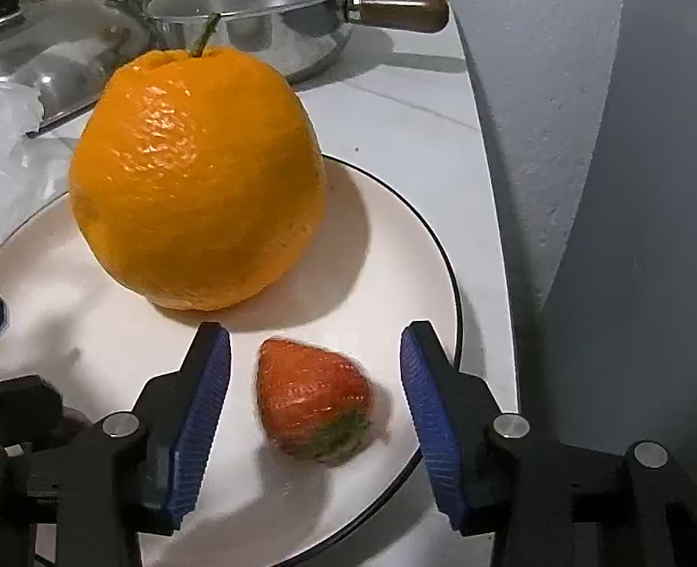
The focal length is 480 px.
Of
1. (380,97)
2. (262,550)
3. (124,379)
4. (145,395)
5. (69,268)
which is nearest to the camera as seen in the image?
(145,395)

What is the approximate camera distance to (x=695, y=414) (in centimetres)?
25.9

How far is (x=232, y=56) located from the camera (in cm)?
14.1

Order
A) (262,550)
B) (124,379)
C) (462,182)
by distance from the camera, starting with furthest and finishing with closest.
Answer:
(462,182), (124,379), (262,550)

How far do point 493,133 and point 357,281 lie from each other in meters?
0.575

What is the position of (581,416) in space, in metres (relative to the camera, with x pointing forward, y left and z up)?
(0.472, -0.253, -0.151)

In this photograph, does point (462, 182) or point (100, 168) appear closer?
point (100, 168)

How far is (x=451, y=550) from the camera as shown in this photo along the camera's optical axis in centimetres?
12.7

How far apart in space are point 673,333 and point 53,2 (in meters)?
0.637

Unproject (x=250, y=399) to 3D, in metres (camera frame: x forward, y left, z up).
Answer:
(0.156, 0.032, -0.039)

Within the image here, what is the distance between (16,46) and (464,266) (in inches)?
15.77

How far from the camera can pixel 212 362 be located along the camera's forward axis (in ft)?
0.339

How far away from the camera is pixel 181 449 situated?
0.251ft

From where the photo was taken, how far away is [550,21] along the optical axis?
535 mm

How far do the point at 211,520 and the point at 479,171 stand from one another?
0.694 feet

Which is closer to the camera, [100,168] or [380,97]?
[100,168]

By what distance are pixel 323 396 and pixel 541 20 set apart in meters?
0.613

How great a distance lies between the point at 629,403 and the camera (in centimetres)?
36.5

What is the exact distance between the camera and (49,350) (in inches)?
6.62

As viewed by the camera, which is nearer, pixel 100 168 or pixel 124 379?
pixel 100 168

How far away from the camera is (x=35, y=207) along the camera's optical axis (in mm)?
242

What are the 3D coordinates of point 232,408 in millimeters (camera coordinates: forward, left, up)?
(153, 37, -42)

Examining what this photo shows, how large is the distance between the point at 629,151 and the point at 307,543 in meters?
0.409
